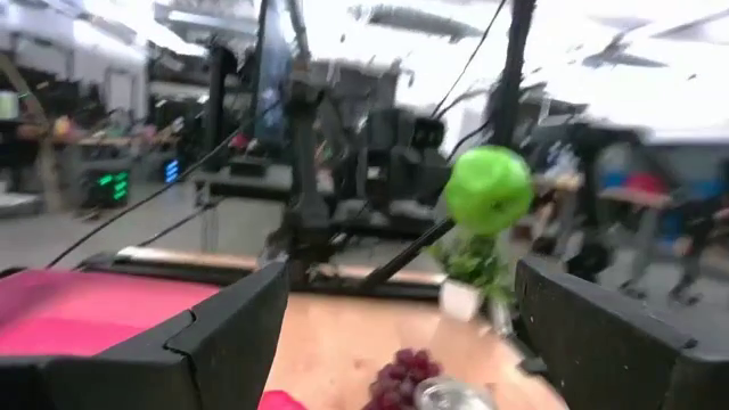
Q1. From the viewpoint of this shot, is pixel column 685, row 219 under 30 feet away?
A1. yes

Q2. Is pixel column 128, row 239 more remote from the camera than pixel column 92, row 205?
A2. no

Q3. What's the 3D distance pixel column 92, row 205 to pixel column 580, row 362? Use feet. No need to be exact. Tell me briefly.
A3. The distance is about 16 feet.

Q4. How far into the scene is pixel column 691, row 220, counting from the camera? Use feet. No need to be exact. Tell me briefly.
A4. It's roughly 11 feet from the lens.

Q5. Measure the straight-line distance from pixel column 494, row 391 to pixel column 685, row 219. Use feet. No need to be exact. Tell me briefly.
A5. Approximately 13 feet.

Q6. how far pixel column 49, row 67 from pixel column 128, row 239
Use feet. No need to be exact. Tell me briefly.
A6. Estimated: 8 feet.

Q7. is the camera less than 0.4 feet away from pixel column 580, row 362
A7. yes

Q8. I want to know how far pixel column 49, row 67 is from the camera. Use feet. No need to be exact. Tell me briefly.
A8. 13 feet from the camera.

